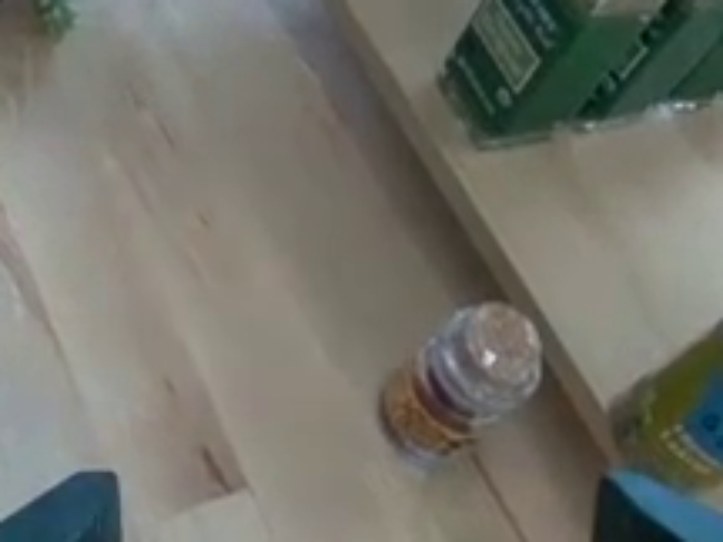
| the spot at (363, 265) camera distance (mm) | 436 |
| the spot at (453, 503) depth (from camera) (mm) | 393 |
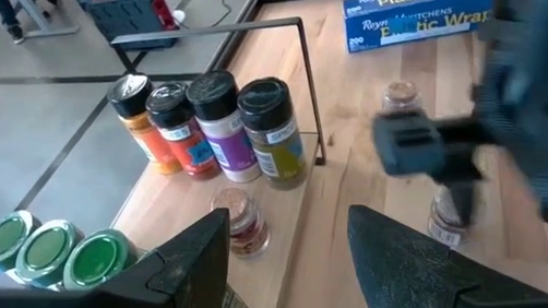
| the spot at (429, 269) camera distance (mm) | 67 |
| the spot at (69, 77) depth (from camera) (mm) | 2463 |
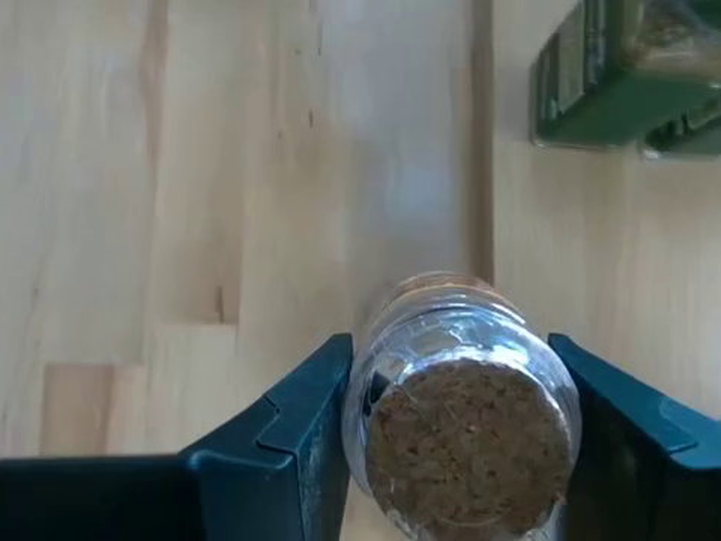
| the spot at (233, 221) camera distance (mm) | 244 |
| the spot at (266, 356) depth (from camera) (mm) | 241 |
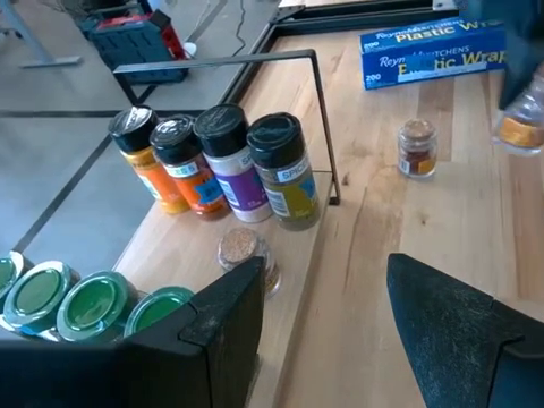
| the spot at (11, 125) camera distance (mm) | 2609 |
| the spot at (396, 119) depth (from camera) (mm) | 474 |
